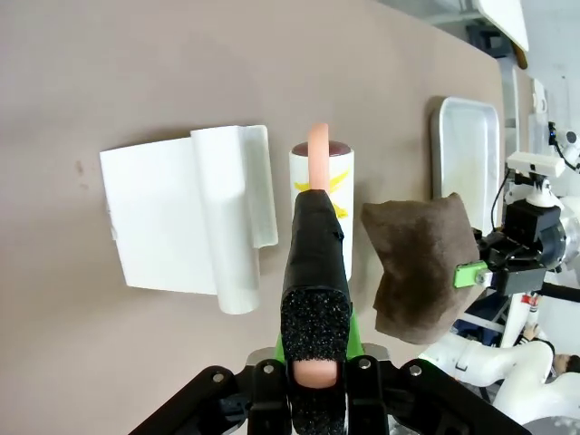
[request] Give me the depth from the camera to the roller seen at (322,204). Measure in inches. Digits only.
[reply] 5.9
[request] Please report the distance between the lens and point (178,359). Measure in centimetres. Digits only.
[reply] 26.7
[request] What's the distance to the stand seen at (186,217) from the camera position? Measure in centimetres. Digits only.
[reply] 19.4
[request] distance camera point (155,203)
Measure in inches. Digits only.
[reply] 7.8
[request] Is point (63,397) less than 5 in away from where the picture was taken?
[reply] No
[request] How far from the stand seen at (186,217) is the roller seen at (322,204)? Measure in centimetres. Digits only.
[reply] 9.0
